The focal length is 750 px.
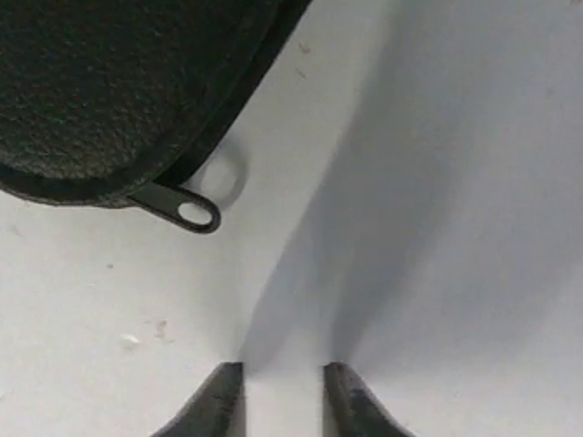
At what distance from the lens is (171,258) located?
0.15 metres

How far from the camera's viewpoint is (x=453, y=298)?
145 millimetres

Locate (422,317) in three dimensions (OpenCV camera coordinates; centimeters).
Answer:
(2.6, 2.0, 14.6)

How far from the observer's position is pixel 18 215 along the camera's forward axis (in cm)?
15.2

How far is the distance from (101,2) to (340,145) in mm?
49

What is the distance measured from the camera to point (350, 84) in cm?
14.3

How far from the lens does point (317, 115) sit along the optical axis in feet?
0.47

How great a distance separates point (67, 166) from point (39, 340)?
4.1 centimetres

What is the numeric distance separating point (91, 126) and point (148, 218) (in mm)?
23

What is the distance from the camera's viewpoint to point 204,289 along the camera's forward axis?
15.0cm

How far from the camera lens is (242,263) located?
0.15 meters

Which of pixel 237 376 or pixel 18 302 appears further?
pixel 18 302

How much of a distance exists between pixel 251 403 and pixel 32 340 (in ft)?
0.16

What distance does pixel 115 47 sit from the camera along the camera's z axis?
13.4 centimetres

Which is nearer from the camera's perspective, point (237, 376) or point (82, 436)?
point (237, 376)

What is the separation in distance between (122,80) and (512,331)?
87 millimetres

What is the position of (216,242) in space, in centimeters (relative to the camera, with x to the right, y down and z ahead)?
(-1.5, 0.5, 14.9)

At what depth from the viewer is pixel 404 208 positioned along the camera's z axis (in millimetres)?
144

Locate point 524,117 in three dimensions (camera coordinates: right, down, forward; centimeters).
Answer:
(4.3, -1.8, 14.0)

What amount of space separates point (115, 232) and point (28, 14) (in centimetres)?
4.3
